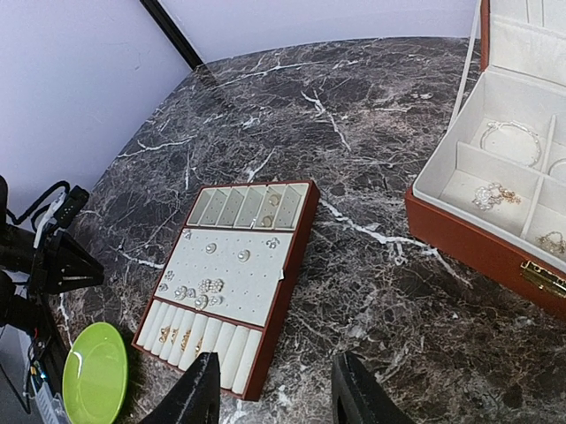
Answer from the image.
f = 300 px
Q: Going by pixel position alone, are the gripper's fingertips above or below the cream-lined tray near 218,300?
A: below
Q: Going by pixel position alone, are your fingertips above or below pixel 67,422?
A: above
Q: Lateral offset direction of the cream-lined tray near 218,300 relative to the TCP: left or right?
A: left
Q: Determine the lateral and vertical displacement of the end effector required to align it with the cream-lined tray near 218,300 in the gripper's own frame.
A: left by 5 cm / down by 10 cm
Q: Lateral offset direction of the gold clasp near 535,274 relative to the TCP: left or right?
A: right
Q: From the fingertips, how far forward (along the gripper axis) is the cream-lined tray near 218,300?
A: 14 cm
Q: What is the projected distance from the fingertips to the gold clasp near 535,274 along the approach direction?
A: 4 cm
